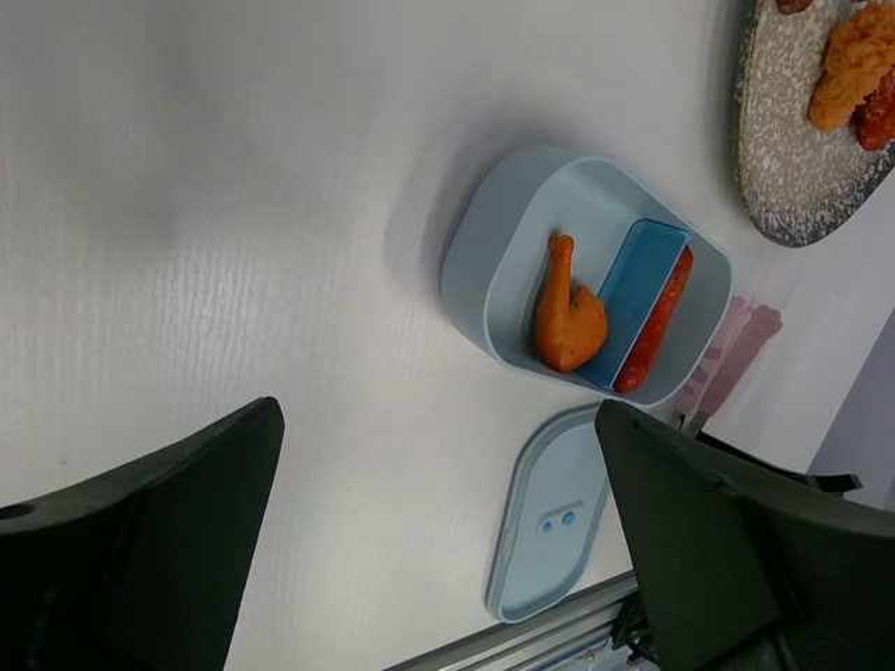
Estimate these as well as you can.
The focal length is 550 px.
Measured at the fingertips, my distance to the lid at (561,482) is 25.9cm.
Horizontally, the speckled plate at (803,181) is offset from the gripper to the right.
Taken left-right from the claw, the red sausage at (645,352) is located 11.6cm right.
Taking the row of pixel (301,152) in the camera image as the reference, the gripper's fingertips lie below it.
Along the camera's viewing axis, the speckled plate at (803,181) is 38.7cm out.
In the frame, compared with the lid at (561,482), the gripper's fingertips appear higher.
